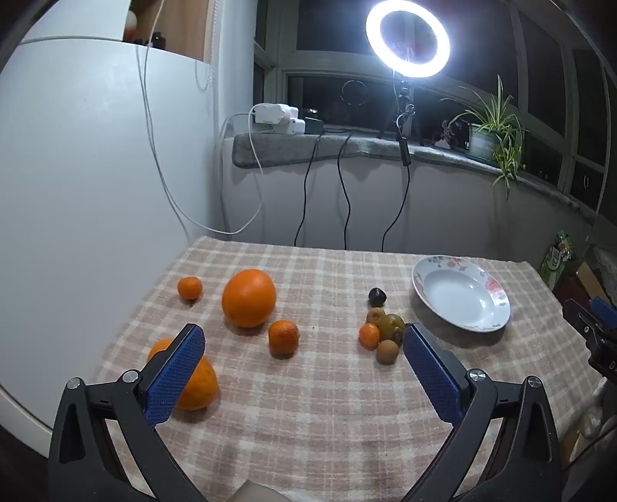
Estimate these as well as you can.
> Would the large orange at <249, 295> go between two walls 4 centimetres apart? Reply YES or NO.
NO.
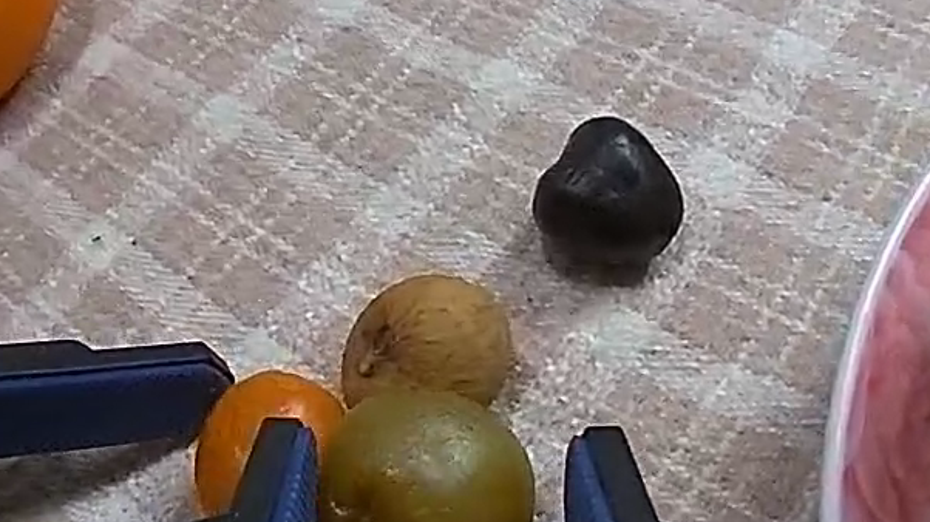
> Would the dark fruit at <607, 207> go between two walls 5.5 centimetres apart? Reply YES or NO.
YES.
